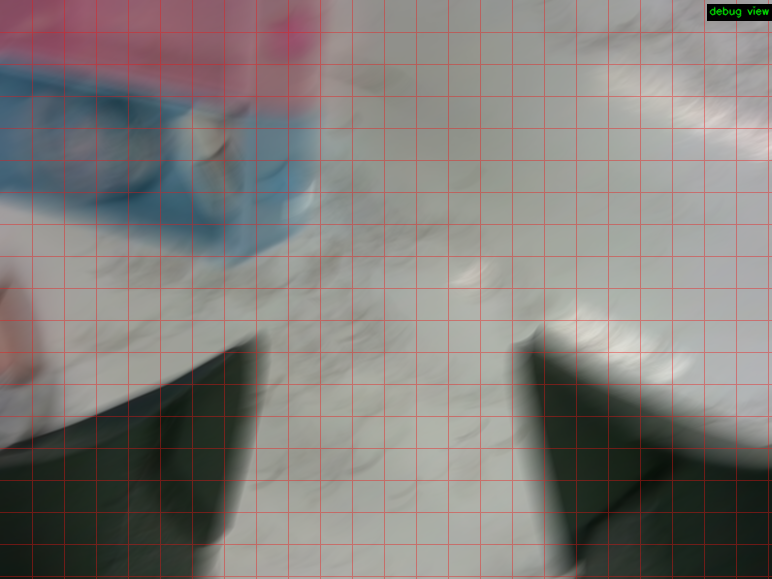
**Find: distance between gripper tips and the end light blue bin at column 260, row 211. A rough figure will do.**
134 millimeters.

